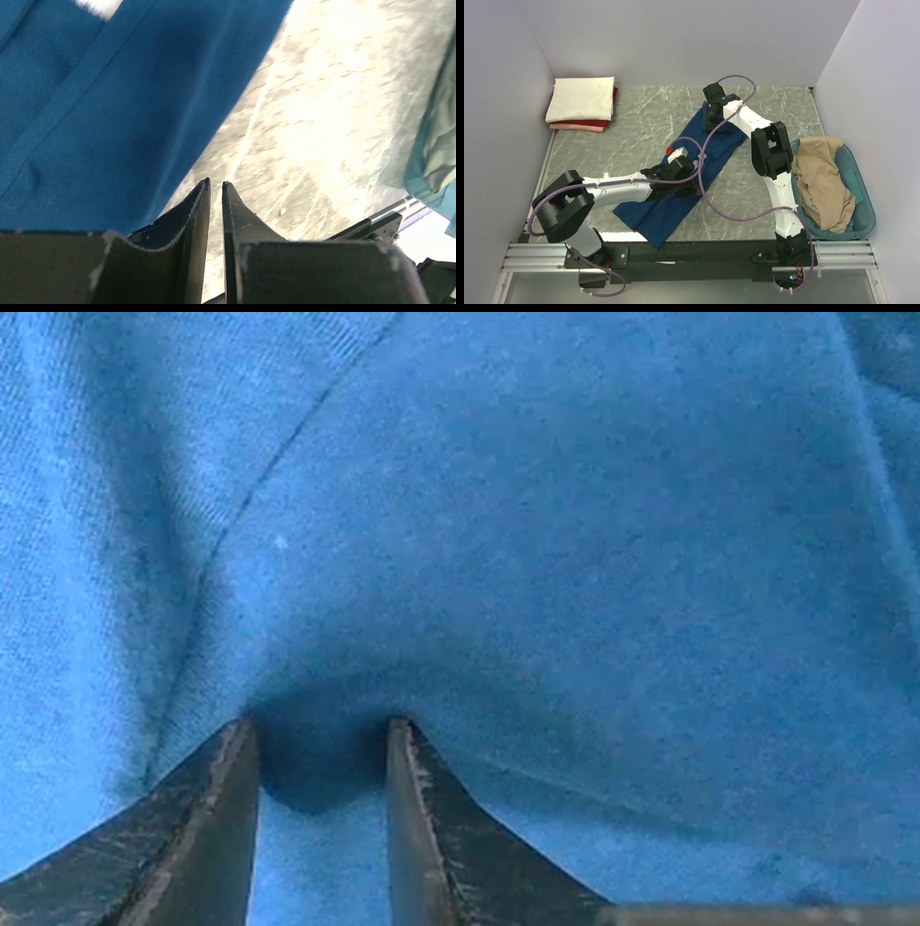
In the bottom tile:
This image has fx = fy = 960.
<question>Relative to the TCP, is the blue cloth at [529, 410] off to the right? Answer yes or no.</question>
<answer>Yes.</answer>
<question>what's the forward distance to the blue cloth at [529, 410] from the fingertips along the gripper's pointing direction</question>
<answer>Approx. 17 millimeters.</answer>
